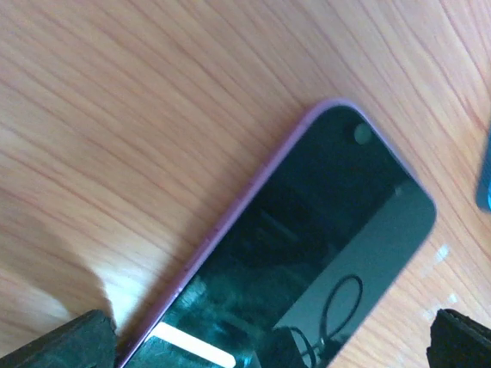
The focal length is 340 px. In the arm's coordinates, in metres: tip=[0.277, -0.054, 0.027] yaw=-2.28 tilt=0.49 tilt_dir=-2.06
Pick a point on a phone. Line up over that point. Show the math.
Phone: at (297, 262)
Where the gripper would land: (249, 303)
Error right in the image ≈ 0.017 m
Error up in the image ≈ 0.011 m
Image right, in the arm's axes = (cos(yaw), sin(yaw)) = (cos(-2.28), sin(-2.28)) = (-0.651, -0.759)
Image up, in the arm's axes = (-sin(yaw), cos(yaw)) = (0.759, -0.651)
Move = error right × image right + error up × image up = 0.017 × (-0.651, -0.759) + 0.011 × (0.759, -0.651) = (-0.003, -0.020) m
Target = tip + move = (0.277, -0.054) + (-0.003, -0.020) = (0.274, -0.074) m
Length of the move = √((-0.003)² + (-0.020)²) = 0.02022 m
Lined up to begin with (within 0.02 m)? 0.02022 ≥ 0.02, so no
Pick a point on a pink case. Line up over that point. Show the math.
Pink case: at (265, 171)
Where the gripper would land: (249, 303)
Error right in the image ≈ 0.007 m
Error up in the image ≈ 0.042 m
Image right, in the arm's axes = (cos(yaw), sin(yaw)) = (cos(-2.28), sin(-2.28)) = (-0.651, -0.759)
Image up, in the arm's axes = (-sin(yaw), cos(yaw)) = (0.759, -0.651)
Move = error right × image right + error up × image up = 0.007 × (-0.651, -0.759) + 0.042 × (0.759, -0.651) = (0.027, -0.033) m
Target = tip + move = (0.277, -0.054) + (0.027, -0.033) = (0.304, -0.087) m
Length of the move = √(0.027² + (-0.033)²) = 0.043 m
Lined up to begin with (within 0.02 m)? 0.043 ≥ 0.02, so no
